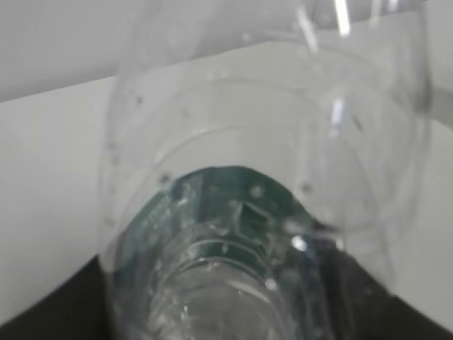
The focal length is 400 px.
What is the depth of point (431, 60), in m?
0.451
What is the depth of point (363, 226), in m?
0.219
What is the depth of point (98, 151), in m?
0.236
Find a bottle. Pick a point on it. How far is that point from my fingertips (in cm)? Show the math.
Where the fingertips would meet: at (225, 235), depth ~ 12.0 cm
Bottle: at (266, 142), depth ~ 27.4 cm
Forward = object depth - fingertip depth = 27.4 - 12.0 = 15.4 cm
Right of the fingertips ~ 3.0 cm
Down from the fingertips ~ -2.2 cm
Total distance = sqrt(forward**2 + right**2 + down**2) = sqrt(15.4**2 + 3.0**2 + (-2.2)**2) = 15.8 cm
